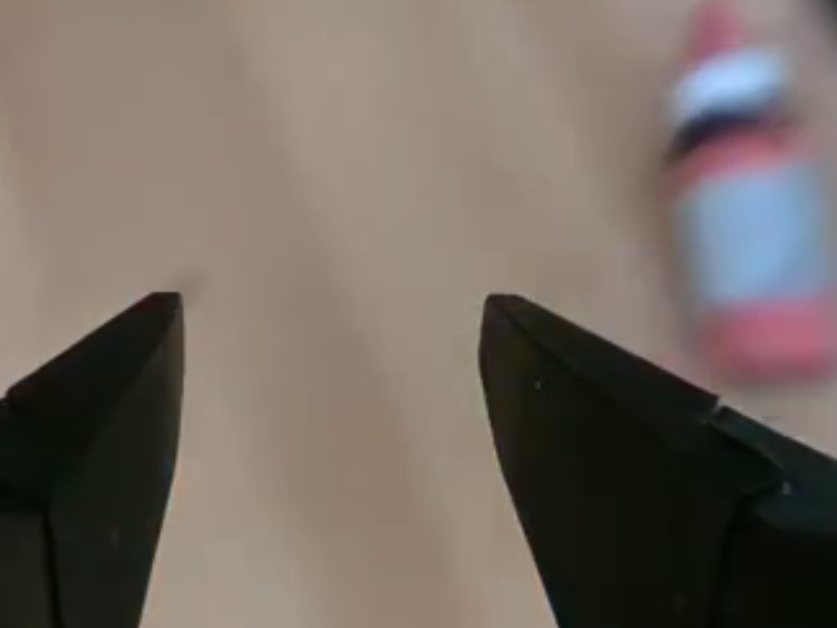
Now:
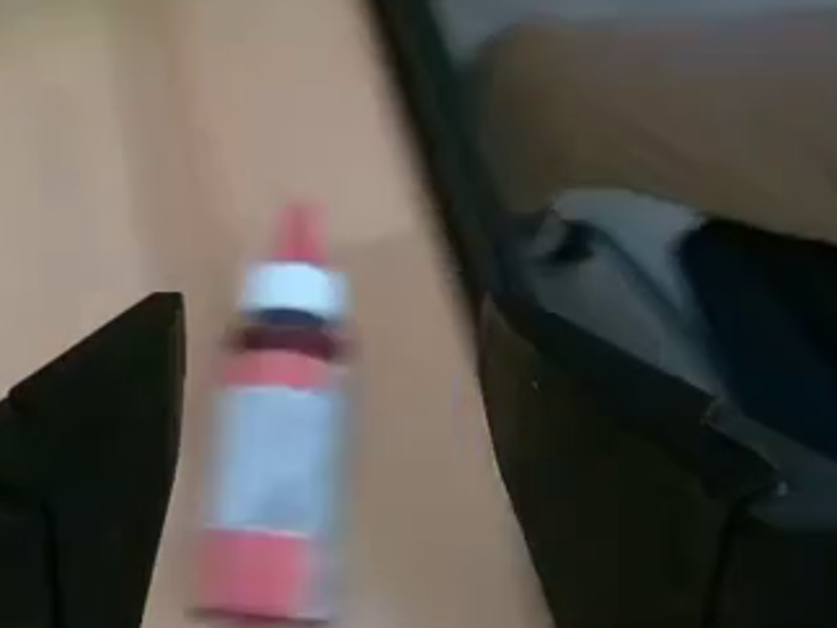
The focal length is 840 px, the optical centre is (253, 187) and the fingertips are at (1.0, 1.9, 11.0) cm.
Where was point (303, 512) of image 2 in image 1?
[798, 278]
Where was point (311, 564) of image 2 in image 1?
[818, 319]
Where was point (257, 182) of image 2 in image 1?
out of view
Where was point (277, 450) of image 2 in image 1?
[755, 232]
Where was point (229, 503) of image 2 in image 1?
[722, 283]
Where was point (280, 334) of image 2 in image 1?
[721, 126]
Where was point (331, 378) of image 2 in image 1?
[789, 154]
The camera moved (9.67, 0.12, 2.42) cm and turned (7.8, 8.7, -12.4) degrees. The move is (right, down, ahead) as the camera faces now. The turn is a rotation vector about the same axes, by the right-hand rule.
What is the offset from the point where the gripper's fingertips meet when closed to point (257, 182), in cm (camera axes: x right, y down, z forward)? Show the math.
Match in image 1: out of view, so can't triangulate
Depth ≈ 28.8 cm
Right of the camera = (x − centre x) × depth ÷ focal length = (257 − 253) × 28.8 ÷ 840 = 0.1 cm
Down from the camera = (y − centre y) × depth ÷ focal length = (182 − 187) × 28.8 ÷ 840 = -0.2 cm
From the fingertips = (right, down, depth) − fingertips = (0.1, -0.2, 28.8) − (1.0, 1.9, 11.0) = (-0.9, -2.1, 17.8) cm
Would closing now pinch that exact spot? no
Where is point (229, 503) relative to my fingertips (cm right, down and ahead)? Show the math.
Match in image 1: (722, 283)
Lens distortion: small
Corrected for the turn = (722, 283) rotated by (-7.8, -8.7, 12.4) degrees = (538, 473)
Shift in x = 538 − 229 = 309 px
Pixels from centre = 538 − 253 = 285 px
Depth = (focal length × move right − pixels from centre × move ahead) ÷ shift = (840 × 9.67 − 285 × 2.42) ÷ 309 = (8122.8 − 689.7) ÷ 309 = 7433.1 ÷ 309 = 24.1 cm
Right of the camera = (x − centre x) × depth ÷ focal length = (229 − 253) × 24.1 ÷ 840 = -0.7 cm
Down from the camera = (y − centre y) × depth ÷ focal length = (503 − 187) × 24.1 ÷ 840 = 9.1 cm
From the fingertips = (right, down, depth) − fingertips = (-0.7, 9.1, 24.1) − (1.0, 1.9, 11.0) = (-1.7, 7.2, 13.1) cm
Would closing now pinch that exact spot? no
